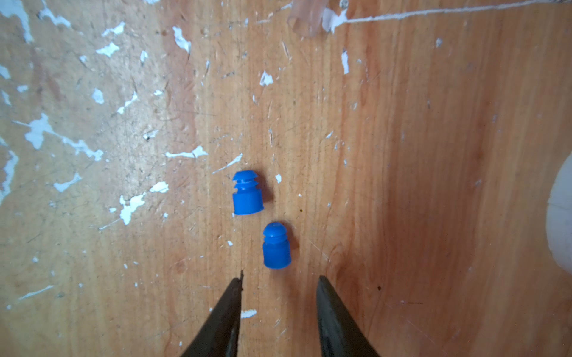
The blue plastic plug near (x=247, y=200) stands 1.6 cm high.
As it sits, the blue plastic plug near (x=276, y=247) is 1.6 cm tall.
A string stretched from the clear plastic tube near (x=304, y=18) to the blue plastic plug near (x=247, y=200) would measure 9.3 cm.
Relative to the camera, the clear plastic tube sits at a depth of 10.4 cm.
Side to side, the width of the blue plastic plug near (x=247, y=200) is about 1.5 cm.
